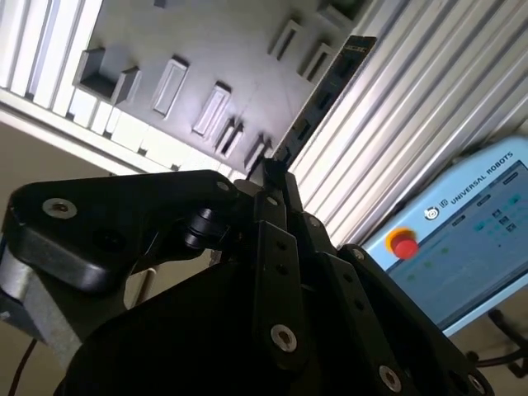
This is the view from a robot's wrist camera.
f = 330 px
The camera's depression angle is 62°.
